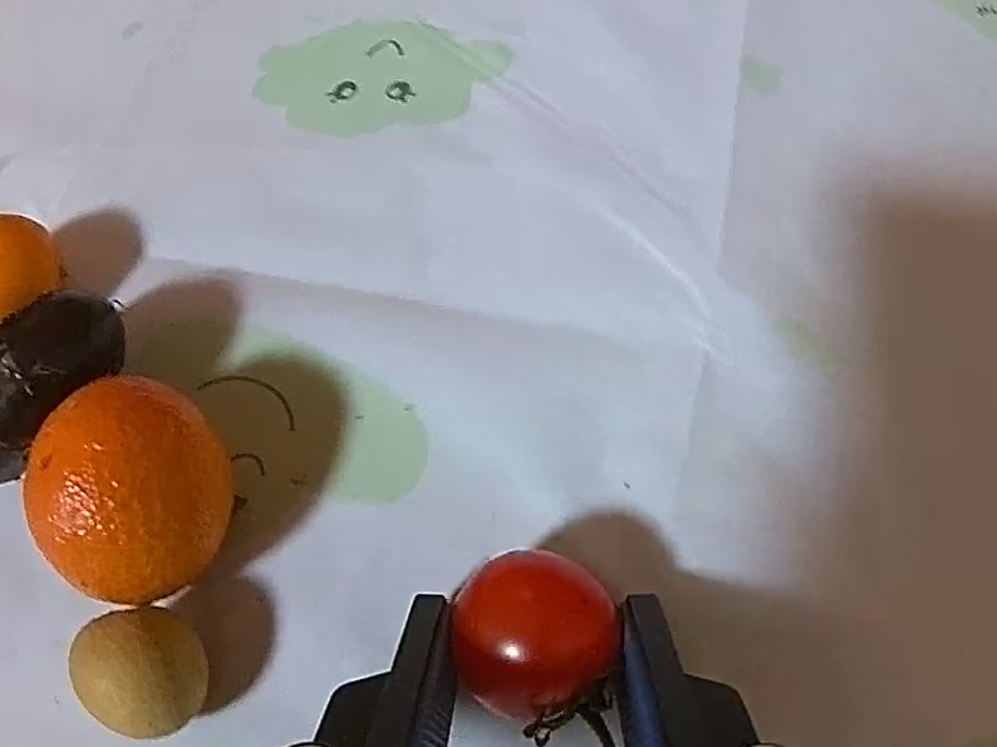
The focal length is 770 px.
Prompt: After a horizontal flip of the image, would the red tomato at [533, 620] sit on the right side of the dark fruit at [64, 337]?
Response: no

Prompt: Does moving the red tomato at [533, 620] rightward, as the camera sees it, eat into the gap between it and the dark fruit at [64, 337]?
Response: no

